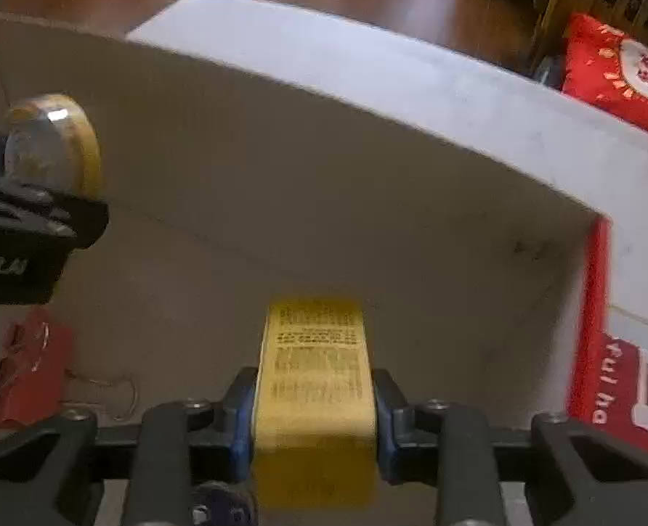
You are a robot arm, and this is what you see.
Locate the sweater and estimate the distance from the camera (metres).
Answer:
I don't see any sweater in this image.
Less than 0.36 meters from the camera: is that where the point at <492, 215> is? True or false?
Answer:
true
Where along the depth axis is the yellow box, counting from the camera? Roughly is fine.
Answer:
0.12 meters
Work out how far the point at <454, 220> is from the camera's viewpoint. Roughly is fine.
Answer:
0.20 meters
What depth would a depth sensor at the camera report for the red binder clip? Roughly is fine.
Answer:
0.20 meters
